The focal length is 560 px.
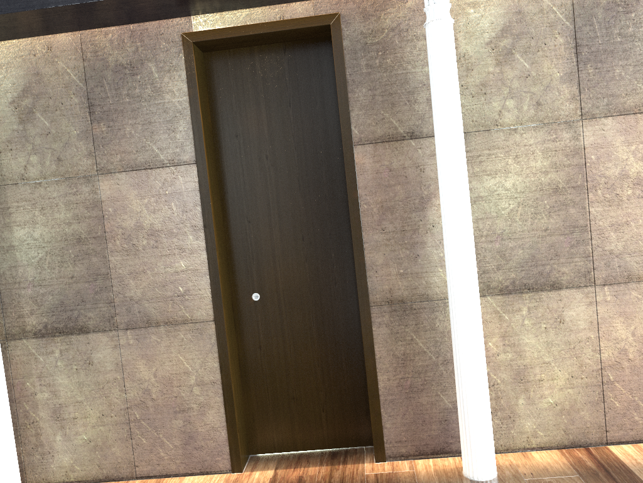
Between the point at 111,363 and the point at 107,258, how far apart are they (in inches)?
26.8

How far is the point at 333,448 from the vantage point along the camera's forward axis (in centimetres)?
380

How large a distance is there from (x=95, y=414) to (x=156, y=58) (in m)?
2.33

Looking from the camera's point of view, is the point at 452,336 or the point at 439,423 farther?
the point at 439,423

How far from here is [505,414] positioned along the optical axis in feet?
11.4

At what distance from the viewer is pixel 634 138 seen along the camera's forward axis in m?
3.32

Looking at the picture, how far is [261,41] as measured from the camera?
357 cm

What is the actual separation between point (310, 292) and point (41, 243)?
1.77 m

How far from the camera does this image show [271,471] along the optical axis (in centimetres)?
358

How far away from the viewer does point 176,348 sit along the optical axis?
3.59 metres

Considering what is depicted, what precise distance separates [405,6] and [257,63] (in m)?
1.01

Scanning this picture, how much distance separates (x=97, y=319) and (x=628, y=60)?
364 cm

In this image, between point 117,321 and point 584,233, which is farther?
point 117,321

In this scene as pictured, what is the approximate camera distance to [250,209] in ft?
12.3

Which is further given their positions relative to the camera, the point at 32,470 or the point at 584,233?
the point at 32,470

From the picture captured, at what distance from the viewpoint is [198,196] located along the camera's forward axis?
3.51 metres

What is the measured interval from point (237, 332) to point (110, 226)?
3.54 feet

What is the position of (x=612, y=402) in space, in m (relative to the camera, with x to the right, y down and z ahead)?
(1.79, 0.99, 3.43)

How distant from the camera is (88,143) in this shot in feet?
11.6

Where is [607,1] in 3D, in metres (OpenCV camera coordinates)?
(1.68, -1.41, 3.28)

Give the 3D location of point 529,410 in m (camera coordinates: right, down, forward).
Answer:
(1.29, 1.05, 3.46)
